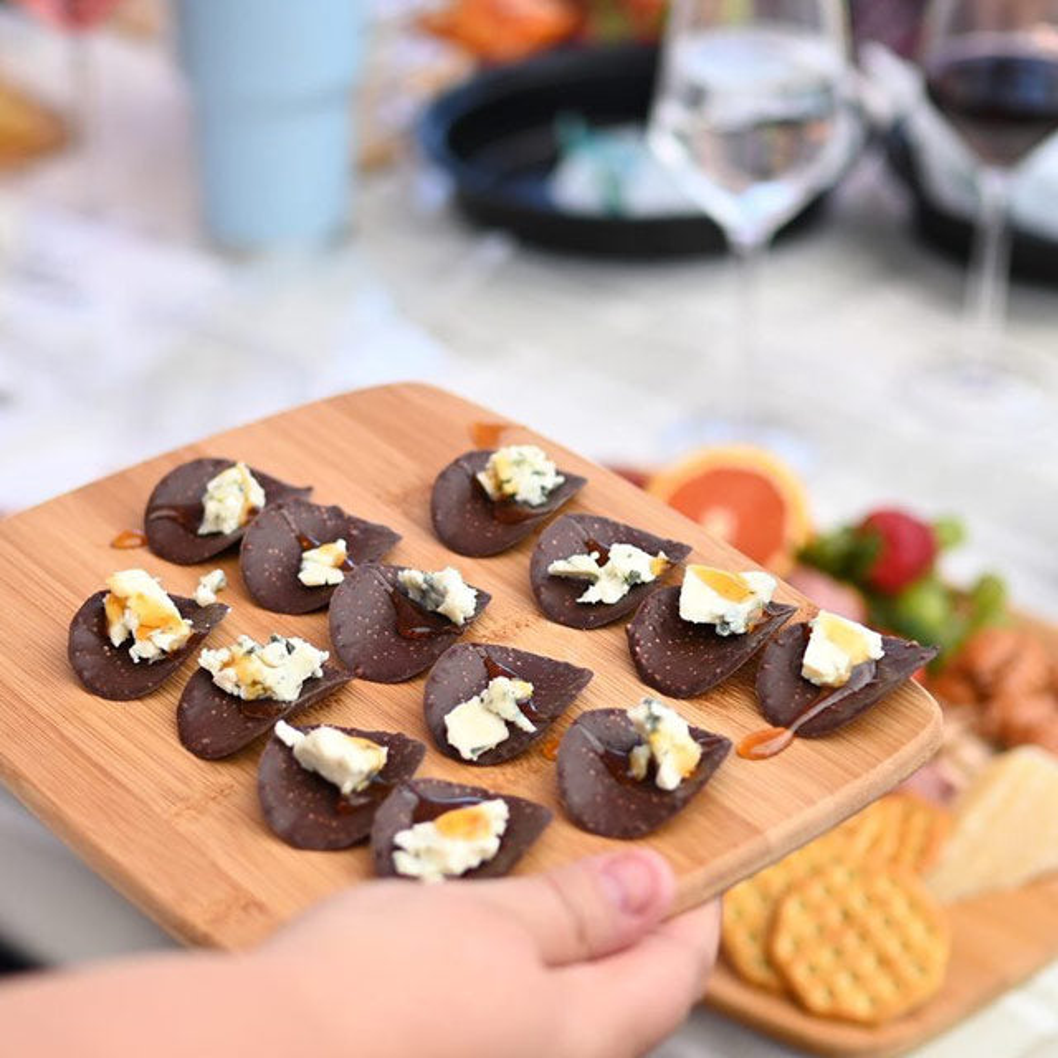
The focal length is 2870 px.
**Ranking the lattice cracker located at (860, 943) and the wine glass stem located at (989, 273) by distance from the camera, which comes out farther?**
the wine glass stem

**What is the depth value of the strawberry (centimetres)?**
114.9 cm

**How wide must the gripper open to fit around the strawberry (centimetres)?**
3.2 cm

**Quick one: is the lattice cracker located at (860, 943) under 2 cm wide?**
nope

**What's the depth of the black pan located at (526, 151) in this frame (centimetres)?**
154.3 cm

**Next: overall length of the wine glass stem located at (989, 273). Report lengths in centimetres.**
9.8 cm

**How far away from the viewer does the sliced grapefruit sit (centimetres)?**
118.5 cm

